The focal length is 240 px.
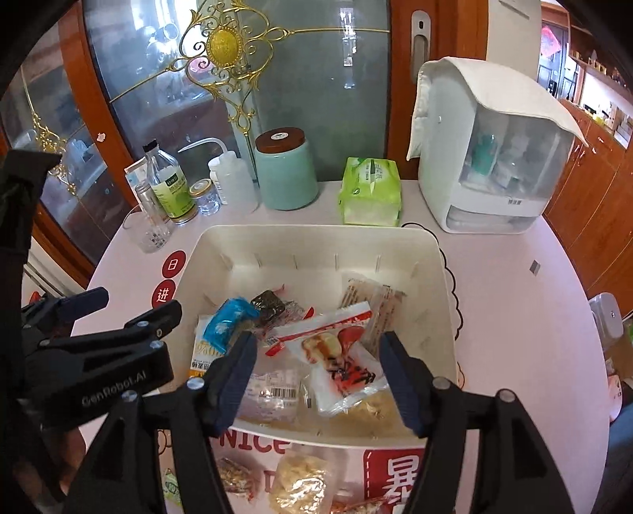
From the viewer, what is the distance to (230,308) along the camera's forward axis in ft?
0.870

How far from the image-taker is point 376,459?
211 millimetres

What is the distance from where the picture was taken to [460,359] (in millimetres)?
265

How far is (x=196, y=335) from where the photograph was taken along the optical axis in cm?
28.0

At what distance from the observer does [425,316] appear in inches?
11.06

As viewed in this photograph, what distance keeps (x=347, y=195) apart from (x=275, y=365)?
28.0 centimetres

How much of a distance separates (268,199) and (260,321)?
9.59 inches

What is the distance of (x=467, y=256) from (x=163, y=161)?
1.923 ft

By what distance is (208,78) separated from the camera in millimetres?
312

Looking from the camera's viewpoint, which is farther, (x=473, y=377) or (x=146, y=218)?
(x=146, y=218)

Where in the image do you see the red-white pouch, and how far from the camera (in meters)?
(340, 356), 0.213 meters

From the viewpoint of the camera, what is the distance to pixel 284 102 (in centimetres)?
38.4

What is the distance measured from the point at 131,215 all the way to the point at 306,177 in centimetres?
51.5

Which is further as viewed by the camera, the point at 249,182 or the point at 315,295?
the point at 249,182

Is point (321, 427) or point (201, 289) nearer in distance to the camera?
point (321, 427)

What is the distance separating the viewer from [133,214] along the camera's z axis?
0.518m

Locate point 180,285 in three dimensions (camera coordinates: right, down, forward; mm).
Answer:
(-170, 17, 267)

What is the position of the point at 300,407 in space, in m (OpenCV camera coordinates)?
(-0.018, 0.150, 0.237)

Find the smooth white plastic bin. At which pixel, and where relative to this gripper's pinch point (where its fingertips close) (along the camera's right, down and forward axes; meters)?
(324, 241), offset (0.008, -0.077, 0.188)
